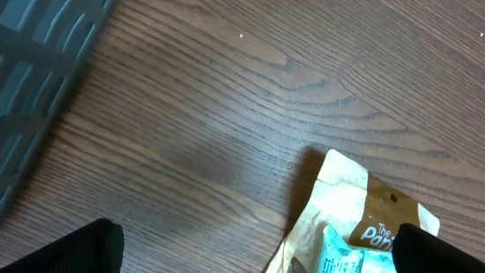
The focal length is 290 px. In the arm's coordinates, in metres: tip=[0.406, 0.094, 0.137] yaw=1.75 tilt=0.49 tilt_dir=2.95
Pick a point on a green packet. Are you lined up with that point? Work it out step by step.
Green packet: at (354, 269)
Where the gripper would land: (220, 174)
Gap right in the picture ≈ 0.089 m
Gap up in the picture ≈ -0.060 m
Picture right, in the arm's axes = (cos(yaw), sin(yaw)) = (cos(1.75), sin(1.75)) = (-0.178, 0.984)
Picture up, in the arm's axes = (-sin(yaw), cos(yaw)) = (-0.984, -0.178)
Move = gap right · picture right + gap up · picture up = 0.089 · (-0.178, 0.984) + (-0.060) · (-0.984, -0.178) = (0.043, 0.098) m
New position = tip + move = (0.406, 0.094) + (0.043, 0.098) = (0.449, 0.192) m
Distance to move = √(0.043² + 0.098²) = 0.107 m
Lined up (within 0.02 m)? 0.107 ≥ 0.02, so no
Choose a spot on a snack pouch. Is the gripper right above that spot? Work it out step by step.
Snack pouch: at (354, 204)
Where the gripper would land: (220, 174)
Gap right in the picture ≈ 0.099 m
Gap up in the picture ≈ -0.019 m
Picture right, in the arm's axes = (cos(yaw), sin(yaw)) = (cos(1.75), sin(1.75)) = (-0.178, 0.984)
Picture up, in the arm's axes = (-sin(yaw), cos(yaw)) = (-0.984, -0.178)
Move = gap right · picture right + gap up · picture up = 0.099 · (-0.178, 0.984) + (-0.019) · (-0.984, -0.178) = (0.001, 0.101) m
New position = tip + move = (0.406, 0.094) + (0.001, 0.101) = (0.407, 0.195) m
Distance to move = √(0.001² + 0.101²) = 0.101 m
Lined up (within 0.02 m)? 0.101 ≥ 0.02, so no
